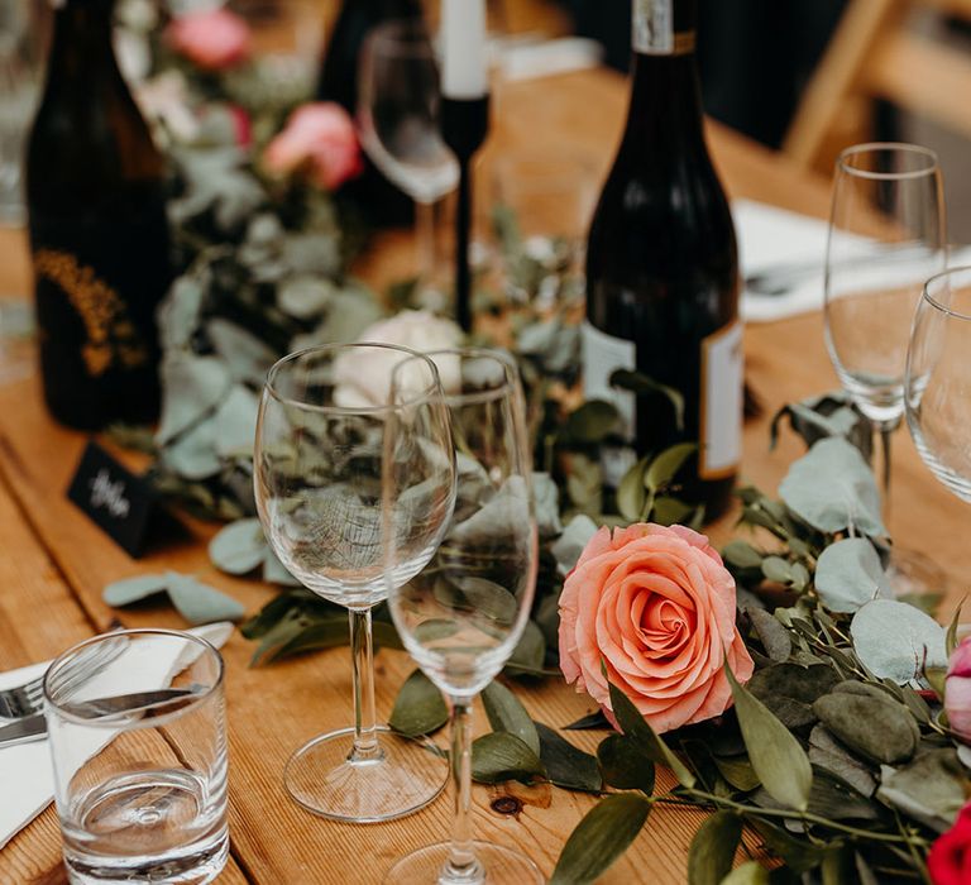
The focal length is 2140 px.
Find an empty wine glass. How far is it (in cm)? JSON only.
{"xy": [470, 593], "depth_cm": 75.5}
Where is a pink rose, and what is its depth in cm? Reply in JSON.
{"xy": [651, 625], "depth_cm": 85.2}
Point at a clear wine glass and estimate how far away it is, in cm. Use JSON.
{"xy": [345, 541], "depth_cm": 82.3}
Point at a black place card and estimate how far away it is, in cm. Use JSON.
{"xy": [115, 500], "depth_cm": 110.9}
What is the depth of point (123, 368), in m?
1.231
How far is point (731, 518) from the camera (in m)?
1.085
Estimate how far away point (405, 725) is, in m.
0.912
